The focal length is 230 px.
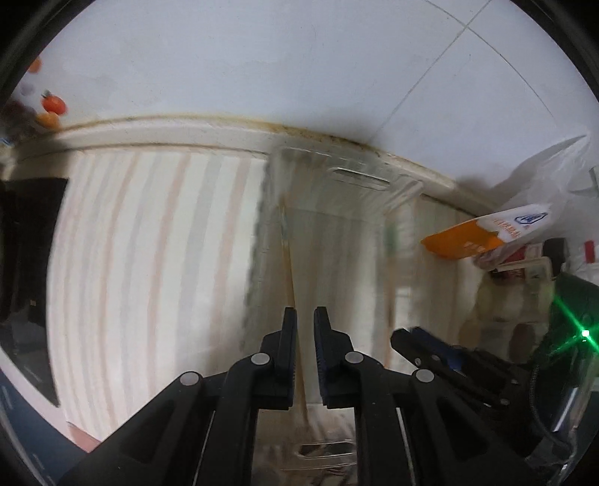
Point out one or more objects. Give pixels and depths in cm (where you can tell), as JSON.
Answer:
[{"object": "plastic bag", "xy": [543, 179]}, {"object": "black stove", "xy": [26, 243]}, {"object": "clear plastic organizer tray", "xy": [337, 224]}, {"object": "striped counter", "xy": [149, 243], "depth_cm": 22.4}, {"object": "blurred wooden chopstick", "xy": [288, 269], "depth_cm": 24.6}, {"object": "tiled wall", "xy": [262, 56]}]

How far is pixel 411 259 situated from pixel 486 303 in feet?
0.634

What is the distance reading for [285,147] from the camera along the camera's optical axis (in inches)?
9.52

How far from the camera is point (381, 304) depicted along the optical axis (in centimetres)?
25.9

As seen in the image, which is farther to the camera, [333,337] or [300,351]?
[300,351]

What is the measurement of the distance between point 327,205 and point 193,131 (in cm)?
18.4

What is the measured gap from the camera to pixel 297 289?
0.802ft

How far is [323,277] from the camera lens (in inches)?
9.86

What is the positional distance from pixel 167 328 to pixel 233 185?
0.181 metres

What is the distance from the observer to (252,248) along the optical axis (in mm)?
244

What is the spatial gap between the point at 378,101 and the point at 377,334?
25.1 cm

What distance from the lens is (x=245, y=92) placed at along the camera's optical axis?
172mm

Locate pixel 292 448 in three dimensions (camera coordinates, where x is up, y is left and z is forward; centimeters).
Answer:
(-25.0, 0.9, 21.4)

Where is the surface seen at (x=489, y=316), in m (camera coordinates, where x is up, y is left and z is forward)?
(-0.110, -0.331, 0.286)

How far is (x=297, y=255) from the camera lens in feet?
0.815

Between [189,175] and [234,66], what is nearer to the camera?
[234,66]

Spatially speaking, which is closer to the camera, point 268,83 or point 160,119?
point 268,83

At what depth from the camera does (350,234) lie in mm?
262
